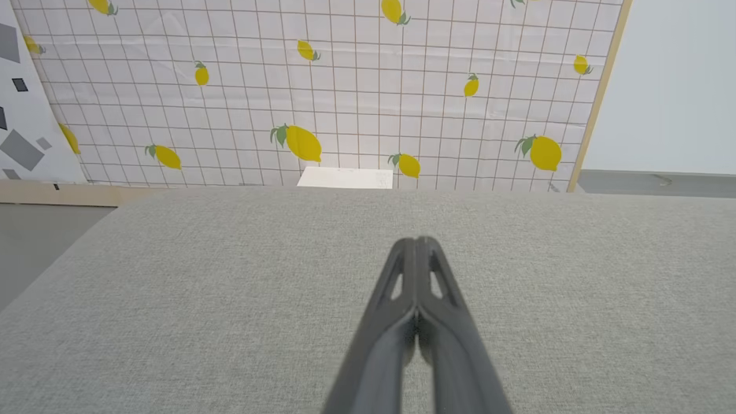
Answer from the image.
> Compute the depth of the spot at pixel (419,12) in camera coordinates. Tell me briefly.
The spot at pixel (419,12) appears at a camera distance of 78.1 centimeters.
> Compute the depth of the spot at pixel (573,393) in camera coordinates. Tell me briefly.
The spot at pixel (573,393) appears at a camera distance of 21.6 centimeters.
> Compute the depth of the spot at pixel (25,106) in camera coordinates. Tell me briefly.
The spot at pixel (25,106) appears at a camera distance of 96.0 centimeters.
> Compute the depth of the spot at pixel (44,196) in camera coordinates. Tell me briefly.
The spot at pixel (44,196) appears at a camera distance of 111.3 centimeters.
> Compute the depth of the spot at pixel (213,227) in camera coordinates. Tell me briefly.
The spot at pixel (213,227) appears at a camera distance of 39.1 centimeters.
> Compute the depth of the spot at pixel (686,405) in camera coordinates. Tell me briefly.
The spot at pixel (686,405) appears at a camera distance of 20.4 centimeters.
